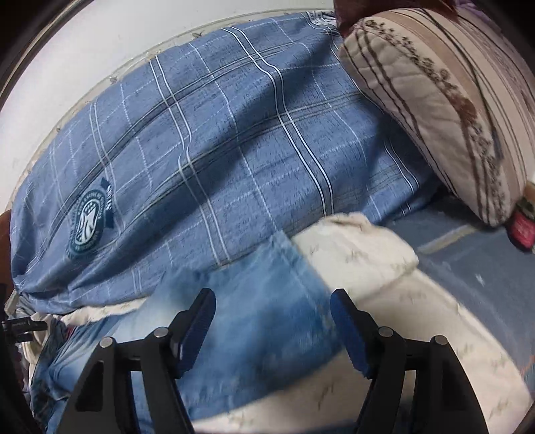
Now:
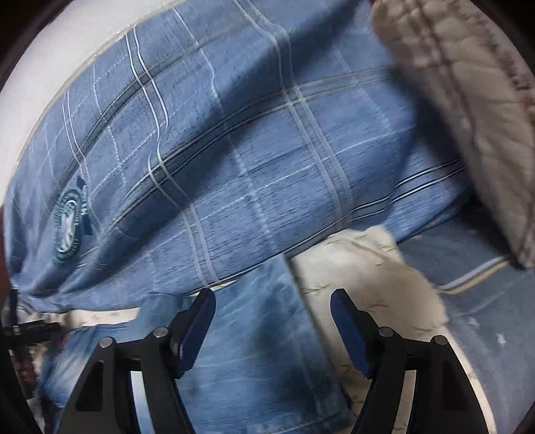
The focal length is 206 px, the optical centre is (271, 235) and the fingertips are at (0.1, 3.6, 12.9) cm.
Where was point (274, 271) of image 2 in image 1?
[276, 242]
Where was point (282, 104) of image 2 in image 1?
[278, 124]
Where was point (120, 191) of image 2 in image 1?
[146, 189]
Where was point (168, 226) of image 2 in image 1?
[187, 218]
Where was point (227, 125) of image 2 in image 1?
[239, 138]
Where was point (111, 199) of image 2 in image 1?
[137, 196]
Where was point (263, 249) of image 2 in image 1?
[267, 228]
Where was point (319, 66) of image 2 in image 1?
[304, 95]
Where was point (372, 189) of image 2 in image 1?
[348, 181]
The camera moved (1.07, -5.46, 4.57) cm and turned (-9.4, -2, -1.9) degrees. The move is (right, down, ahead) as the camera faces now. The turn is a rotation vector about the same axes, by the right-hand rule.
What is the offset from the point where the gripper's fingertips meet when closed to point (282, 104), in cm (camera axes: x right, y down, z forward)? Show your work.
Same point in image 1: (278, 124)
Lens distortion: too large to triangulate
Estimated depth ~ 15.2 cm
Right of the camera ~ 0.9 cm
Down from the camera ~ -11.3 cm
From the fingertips = (right, down, depth) - fingertips = (0.9, -11.3, 15.2) - (0.1, 3.6, 12.9) = (0.8, -14.9, 2.3) cm
Between the fingers? no
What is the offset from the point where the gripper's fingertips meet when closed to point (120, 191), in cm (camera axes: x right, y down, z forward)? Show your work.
Same point in image 1: (146, 189)
Lens distortion: noticeable, but triangulation still works here
With the camera's turn undone = (146, 189) rotated by (9.4, 2, 1.9) degrees = (152, 149)
Disparity in y = 149 - 191 = -42 px
Pixels from centre = 149 - 235 = -86 px
Depth = (focal length * move down - pixels from centre * move ahead) / disparity = (206 * (-5.46) - (-86) * 4.57) / (-42) = (-1124.76 - (-393.02)) / (-42) = -731.74 / (-42) = 17.4 cm
Right of the camera ~ -16.3 cm
Down from the camera ~ -4.7 cm
From the fingertips = (right, down, depth) - fingertips = (-16.3, -4.7, 17.4) - (0.1, 3.6, 12.9) = (-16.4, -8.3, 4.5) cm
Between the fingers? no
